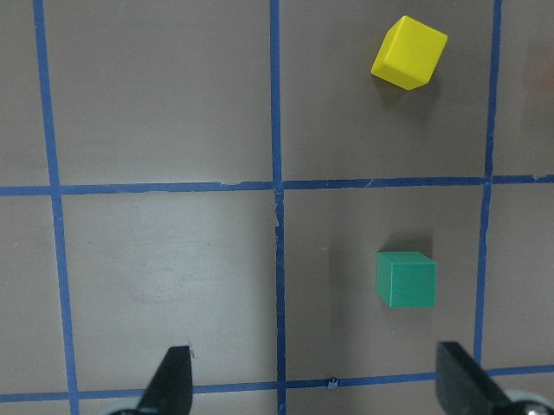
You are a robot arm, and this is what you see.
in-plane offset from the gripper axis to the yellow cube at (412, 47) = 11.4 cm to the right; 18.7 cm up
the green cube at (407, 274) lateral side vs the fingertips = right
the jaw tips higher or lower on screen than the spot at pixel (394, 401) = higher
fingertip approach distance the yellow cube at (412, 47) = 25.1 cm
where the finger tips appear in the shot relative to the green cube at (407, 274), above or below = below
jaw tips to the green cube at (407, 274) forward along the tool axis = 25.6 cm
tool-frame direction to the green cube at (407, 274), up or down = down
